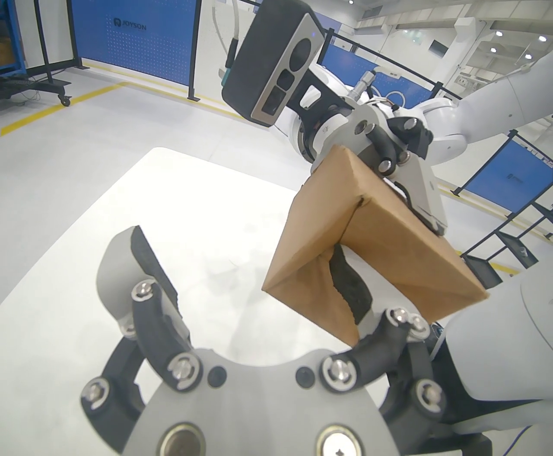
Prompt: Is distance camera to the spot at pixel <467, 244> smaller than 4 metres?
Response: Yes.

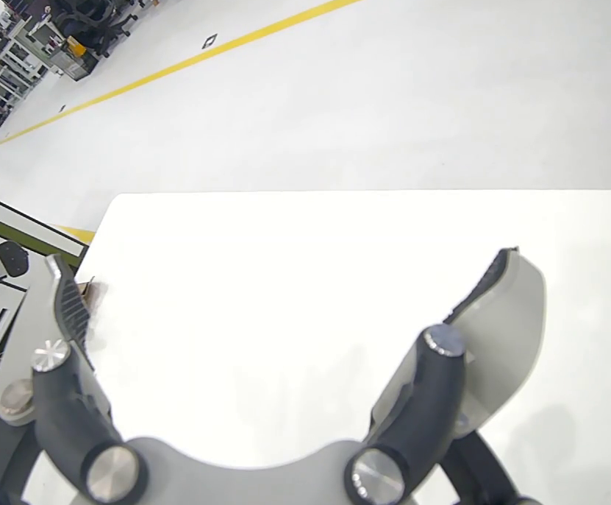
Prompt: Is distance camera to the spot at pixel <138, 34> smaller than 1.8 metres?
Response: No.

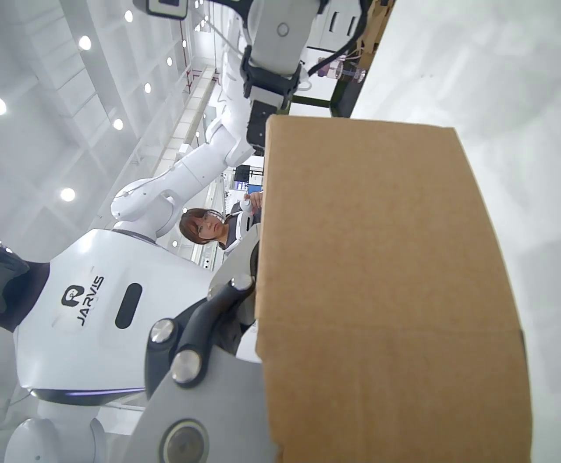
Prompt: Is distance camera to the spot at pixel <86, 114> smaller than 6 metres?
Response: Yes.

